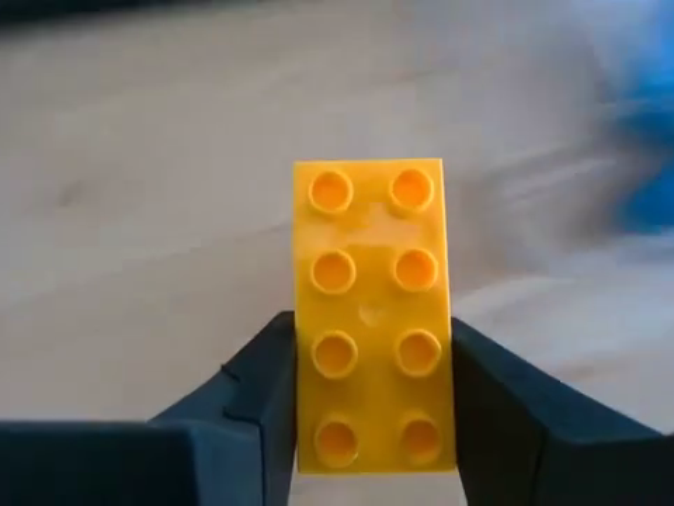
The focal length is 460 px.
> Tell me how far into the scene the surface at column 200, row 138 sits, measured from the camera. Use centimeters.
approx. 16.4 cm
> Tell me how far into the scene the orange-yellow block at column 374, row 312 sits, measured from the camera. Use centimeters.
approx. 8.9 cm
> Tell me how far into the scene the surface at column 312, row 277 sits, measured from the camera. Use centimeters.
approx. 8.9 cm
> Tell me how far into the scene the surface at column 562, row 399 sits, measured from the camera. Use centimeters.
approx. 6.6 cm
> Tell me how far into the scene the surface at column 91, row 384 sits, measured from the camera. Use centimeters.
approx. 14.2 cm
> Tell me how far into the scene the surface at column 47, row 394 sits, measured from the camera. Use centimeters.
approx. 13.9 cm
